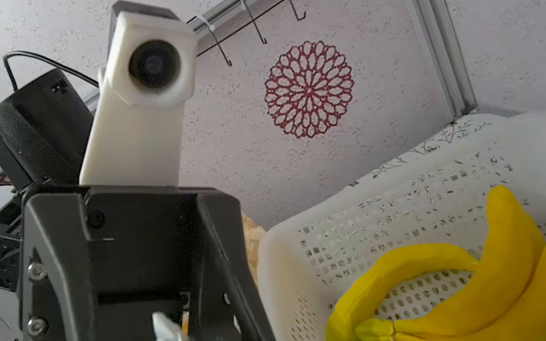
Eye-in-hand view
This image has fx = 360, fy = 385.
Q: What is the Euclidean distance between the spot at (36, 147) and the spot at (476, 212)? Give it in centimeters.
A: 50.0 cm.
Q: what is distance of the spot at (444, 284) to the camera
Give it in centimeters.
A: 46.8 cm.
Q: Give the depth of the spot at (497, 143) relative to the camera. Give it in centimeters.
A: 48.6 cm.
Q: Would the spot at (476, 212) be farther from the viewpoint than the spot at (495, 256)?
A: Yes.
